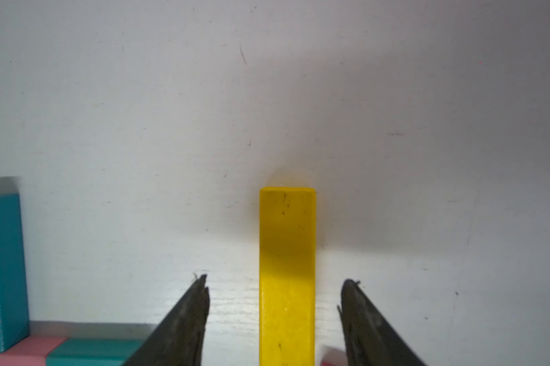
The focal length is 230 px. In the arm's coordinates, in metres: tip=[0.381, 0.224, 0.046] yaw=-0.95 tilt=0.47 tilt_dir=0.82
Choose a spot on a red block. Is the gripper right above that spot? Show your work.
Red block: pixel (27, 354)
Going straight down, the gripper lands at: (281, 270)
Error right in the picture ≈ -0.149 m
Error up in the picture ≈ -0.055 m
Picture right, in the arm's axes = (cos(yaw), sin(yaw)) = (cos(-0.95), sin(-0.95)) = (0.582, -0.813)
Picture up, in the arm's axes = (-sin(yaw), cos(yaw)) = (0.813, 0.582)
Move = error right × picture right + error up × picture up = -0.149 × (0.582, -0.813) + (-0.055) × (0.813, 0.582) = (-0.131, 0.089) m
Target = tip + move = (0.381, 0.224) + (-0.131, 0.089) = (0.250, 0.313) m
Length of the move = √((-0.131)² + 0.089²) = 0.158 m
Lined up (within 0.02 m)? 0.158 ≥ 0.02, so no
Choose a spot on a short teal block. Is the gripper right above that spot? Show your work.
Short teal block: pixel (5, 284)
Going straight down, the gripper lands at: (281, 270)
Error right in the picture ≈ -0.167 m
Error up in the picture ≈ -0.018 m
Picture right, in the arm's axes = (cos(yaw), sin(yaw)) = (cos(-0.95), sin(-0.95)) = (0.582, -0.813)
Picture up, in the arm's axes = (-sin(yaw), cos(yaw)) = (0.813, 0.582)
Move = error right × picture right + error up × picture up = -0.167 × (0.582, -0.813) + (-0.018) × (0.813, 0.582) = (-0.112, 0.125) m
Target = tip + move = (0.381, 0.224) + (-0.112, 0.125) = (0.269, 0.349) m
Length of the move = √((-0.112)² + 0.125²) = 0.168 m
Lined up (within 0.02 m)? 0.168 ≥ 0.02, so no
